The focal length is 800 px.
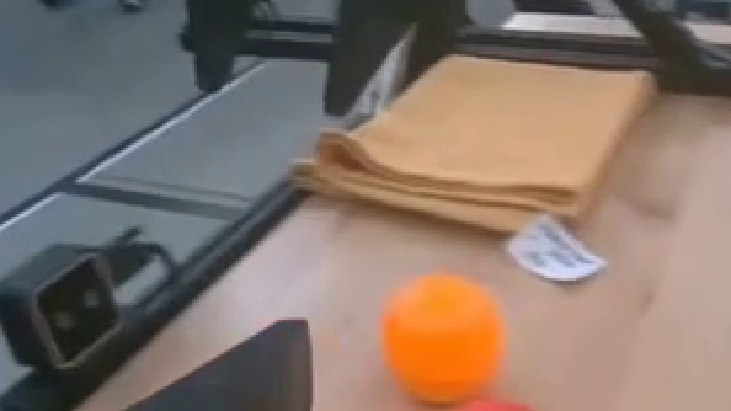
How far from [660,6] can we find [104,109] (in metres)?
2.981

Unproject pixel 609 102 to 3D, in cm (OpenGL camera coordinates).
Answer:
(17.7, 7.5, -56.7)

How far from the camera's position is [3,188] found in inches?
108.48

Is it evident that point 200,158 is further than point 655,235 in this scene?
Yes

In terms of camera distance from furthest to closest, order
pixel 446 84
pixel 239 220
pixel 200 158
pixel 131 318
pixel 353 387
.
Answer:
pixel 200 158, pixel 446 84, pixel 239 220, pixel 131 318, pixel 353 387

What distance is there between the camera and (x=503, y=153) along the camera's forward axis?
51.5 cm

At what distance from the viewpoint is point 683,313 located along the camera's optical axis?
15.05 inches

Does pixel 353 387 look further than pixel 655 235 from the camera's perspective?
No

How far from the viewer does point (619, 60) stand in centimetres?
65.0

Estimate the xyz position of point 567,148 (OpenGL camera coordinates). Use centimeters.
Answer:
(13.0, 3.6, -50.4)

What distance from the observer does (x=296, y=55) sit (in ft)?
2.634

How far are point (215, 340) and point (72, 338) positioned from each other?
0.217 ft

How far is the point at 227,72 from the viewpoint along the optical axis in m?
0.358

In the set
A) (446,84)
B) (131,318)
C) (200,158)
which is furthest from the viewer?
(200,158)

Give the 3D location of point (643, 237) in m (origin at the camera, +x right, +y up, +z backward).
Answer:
(0.161, -0.018, -0.445)

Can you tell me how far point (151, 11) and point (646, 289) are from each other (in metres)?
4.404

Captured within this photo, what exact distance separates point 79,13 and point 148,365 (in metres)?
4.576

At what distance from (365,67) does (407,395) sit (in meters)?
0.145

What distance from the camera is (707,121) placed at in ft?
1.873

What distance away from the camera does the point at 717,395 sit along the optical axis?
330 millimetres

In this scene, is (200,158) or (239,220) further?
(200,158)

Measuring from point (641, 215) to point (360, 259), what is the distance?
17.0 cm

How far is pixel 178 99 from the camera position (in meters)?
3.323
